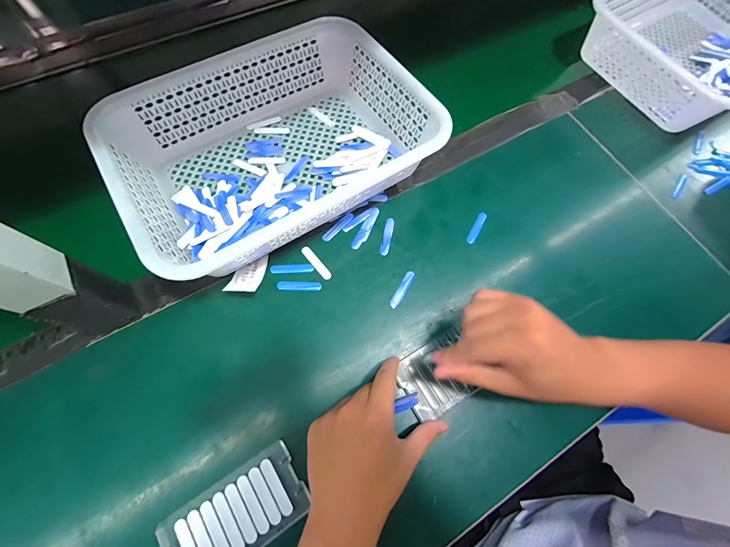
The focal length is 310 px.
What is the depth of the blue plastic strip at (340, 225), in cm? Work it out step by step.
Endpoints: (323, 240), (352, 213)
Real size ≈ 5.1 cm
Size in the image = sqrt((352 - 323)^2 + (240 - 213)^2) = 40 px
Distance from the camera = focal length * real size / size in the image = 310 * 5.1 / 40 = 39.5 cm
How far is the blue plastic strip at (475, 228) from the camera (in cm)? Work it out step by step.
Endpoints: (485, 212), (469, 244)
Real size ≈ 4.7 cm
Size in the image = sqrt((485 - 469)^2 + (244 - 212)^2) = 36 px
Distance from the camera = focal length * real size / size in the image = 310 * 4.7 / 36 = 40.5 cm
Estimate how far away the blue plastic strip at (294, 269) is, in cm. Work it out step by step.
Endpoints: (269, 270), (314, 268)
Real size ≈ 5.4 cm
Size in the image = sqrt((314 - 269)^2 + (270 - 268)^2) = 45 px
Distance from the camera = focal length * real size / size in the image = 310 * 5.4 / 45 = 37.2 cm
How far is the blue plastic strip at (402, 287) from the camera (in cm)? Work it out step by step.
Endpoints: (413, 271), (391, 308)
Real size ≈ 5.1 cm
Size in the image = sqrt((413 - 391)^2 + (308 - 271)^2) = 43 px
Distance from the camera = focal length * real size / size in the image = 310 * 5.1 / 43 = 36.8 cm
